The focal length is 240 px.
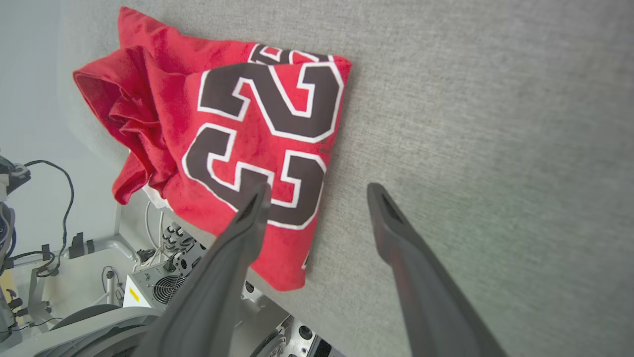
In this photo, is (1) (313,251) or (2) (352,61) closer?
(2) (352,61)

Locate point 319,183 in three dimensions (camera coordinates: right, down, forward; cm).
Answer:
(0.2, 0.4, 13.3)

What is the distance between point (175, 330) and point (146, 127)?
0.531 feet

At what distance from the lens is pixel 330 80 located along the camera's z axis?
122mm

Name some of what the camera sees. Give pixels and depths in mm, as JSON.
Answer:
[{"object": "garment", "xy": [248, 124], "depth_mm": 131}]

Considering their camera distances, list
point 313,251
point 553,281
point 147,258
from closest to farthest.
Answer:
point 553,281, point 313,251, point 147,258

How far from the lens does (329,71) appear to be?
0.12 metres

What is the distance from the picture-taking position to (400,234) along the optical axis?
0.256ft

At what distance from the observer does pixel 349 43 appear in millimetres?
131

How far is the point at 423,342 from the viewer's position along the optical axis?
5.8 centimetres

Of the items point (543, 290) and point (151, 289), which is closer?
point (543, 290)

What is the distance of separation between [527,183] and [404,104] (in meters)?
0.06

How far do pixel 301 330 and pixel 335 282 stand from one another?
37.6cm

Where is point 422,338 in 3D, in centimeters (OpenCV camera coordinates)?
(2.6, 4.0, 5.8)

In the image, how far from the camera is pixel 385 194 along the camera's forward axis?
0.323 feet

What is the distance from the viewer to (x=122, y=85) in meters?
0.16

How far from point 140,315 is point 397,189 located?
36.1cm

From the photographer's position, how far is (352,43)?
130 millimetres
